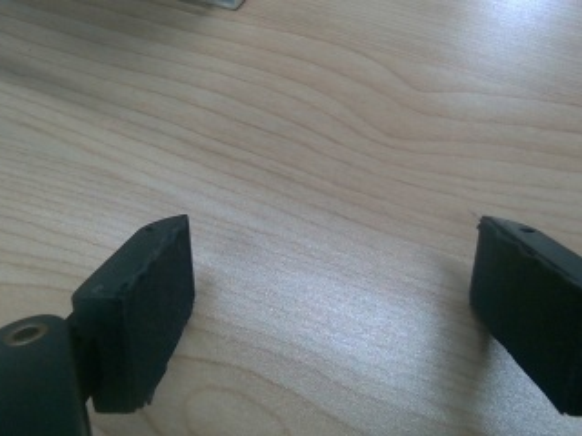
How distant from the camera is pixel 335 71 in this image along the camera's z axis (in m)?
0.15

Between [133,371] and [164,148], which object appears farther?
[164,148]

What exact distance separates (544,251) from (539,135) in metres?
0.08

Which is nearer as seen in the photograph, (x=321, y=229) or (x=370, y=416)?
(x=370, y=416)

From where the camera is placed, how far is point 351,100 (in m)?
0.14

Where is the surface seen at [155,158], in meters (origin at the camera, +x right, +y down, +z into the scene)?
(-0.044, -0.019, 0.130)

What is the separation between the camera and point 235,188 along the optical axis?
124 mm

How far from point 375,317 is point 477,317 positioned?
0.090 feet

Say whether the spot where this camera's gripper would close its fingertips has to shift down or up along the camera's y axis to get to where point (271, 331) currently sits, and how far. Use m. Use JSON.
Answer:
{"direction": "down", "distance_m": 0.023}

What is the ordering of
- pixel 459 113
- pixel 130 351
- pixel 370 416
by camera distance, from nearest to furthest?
1. pixel 130 351
2. pixel 370 416
3. pixel 459 113

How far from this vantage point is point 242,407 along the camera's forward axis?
95mm

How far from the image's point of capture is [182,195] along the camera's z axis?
0.12 m

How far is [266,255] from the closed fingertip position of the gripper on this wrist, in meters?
0.02

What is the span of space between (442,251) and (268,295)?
0.05 m

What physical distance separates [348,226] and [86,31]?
0.443 ft

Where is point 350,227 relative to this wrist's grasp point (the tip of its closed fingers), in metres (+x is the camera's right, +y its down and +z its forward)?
(0.006, -0.003, 0.005)

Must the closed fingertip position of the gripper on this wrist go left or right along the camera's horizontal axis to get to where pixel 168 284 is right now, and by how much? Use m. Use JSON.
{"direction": "left", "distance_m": 0.036}

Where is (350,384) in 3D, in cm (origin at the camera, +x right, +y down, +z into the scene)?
(1.5, 4.1, 9.7)

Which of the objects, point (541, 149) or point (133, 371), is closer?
point (133, 371)

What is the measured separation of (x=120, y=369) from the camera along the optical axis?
0.07m

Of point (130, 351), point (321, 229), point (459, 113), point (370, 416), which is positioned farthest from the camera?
point (459, 113)

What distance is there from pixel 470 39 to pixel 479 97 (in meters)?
0.03

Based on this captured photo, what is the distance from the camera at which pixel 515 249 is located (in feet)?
0.25

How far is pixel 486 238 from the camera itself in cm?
8.4

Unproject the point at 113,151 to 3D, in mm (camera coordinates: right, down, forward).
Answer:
(-59, -22, 132)

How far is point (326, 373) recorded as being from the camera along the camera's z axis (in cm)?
9.8

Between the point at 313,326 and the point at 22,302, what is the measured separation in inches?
3.12
